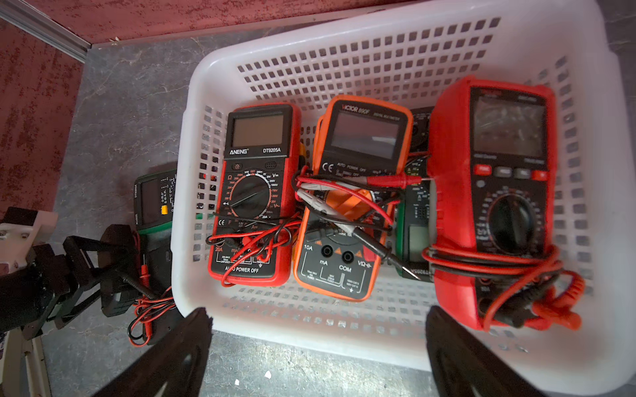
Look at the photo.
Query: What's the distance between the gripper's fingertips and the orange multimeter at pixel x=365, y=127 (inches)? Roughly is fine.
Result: My estimate: 6 inches.
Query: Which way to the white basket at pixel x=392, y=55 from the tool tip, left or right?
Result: The answer is right.
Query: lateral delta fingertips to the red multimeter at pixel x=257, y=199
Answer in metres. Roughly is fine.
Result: Approximately 0.06 metres to the left.
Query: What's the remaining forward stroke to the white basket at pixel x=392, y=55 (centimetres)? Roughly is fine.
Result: Something like 19 centimetres.
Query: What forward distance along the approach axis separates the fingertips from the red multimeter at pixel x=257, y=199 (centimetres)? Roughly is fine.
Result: 14 centimetres more.
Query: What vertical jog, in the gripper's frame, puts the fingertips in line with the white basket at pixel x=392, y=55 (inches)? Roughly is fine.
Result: For the arm to point straight at the white basket at pixel x=392, y=55, its up/down shift in the gripper frame is 4 inches up.
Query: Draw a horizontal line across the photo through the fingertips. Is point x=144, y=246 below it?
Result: No.
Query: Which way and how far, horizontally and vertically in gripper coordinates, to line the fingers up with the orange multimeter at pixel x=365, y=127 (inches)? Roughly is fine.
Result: You'd move 2 inches to the right and 2 inches up.
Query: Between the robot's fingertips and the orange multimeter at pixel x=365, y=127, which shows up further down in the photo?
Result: In the photo, the robot's fingertips appear further down.
